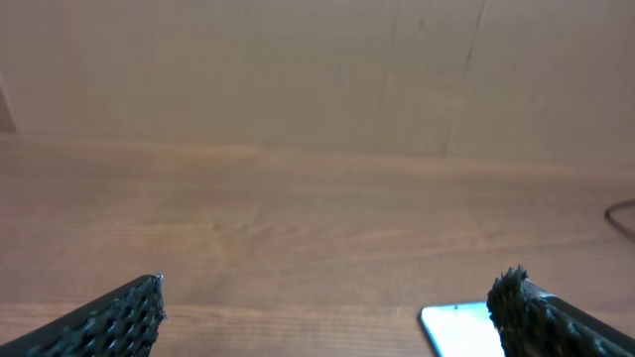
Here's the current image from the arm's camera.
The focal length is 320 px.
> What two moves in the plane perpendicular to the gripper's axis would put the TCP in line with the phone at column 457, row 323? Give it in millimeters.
To center the phone at column 457, row 323 on the tool axis, the gripper moves 127 millimeters to the right and 173 millimeters down.
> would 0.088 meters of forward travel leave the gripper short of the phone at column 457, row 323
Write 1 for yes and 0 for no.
1
